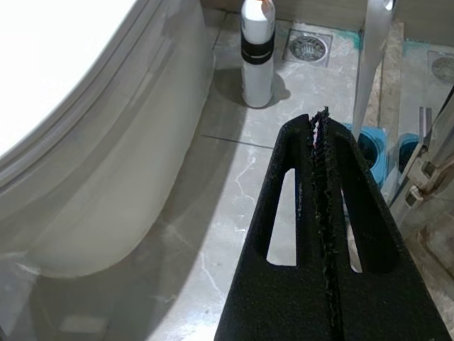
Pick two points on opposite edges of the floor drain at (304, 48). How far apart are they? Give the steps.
Actual size: about 8.3 cm
Opposite edges: (289, 48), (327, 48)
Apparent size = 327 - 289 = 38 px
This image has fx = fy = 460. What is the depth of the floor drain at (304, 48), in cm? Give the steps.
Distance from the camera = focal length * actual size / apparent size = 460 * 8.3 / 38 = 100.5 cm
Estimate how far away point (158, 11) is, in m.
0.48
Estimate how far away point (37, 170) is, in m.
0.38
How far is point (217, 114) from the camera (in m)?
0.87
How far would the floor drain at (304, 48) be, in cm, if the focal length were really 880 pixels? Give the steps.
Distance from the camera = focal length * actual size / apparent size = 880 * 8.3 / 38 = 192.2 cm
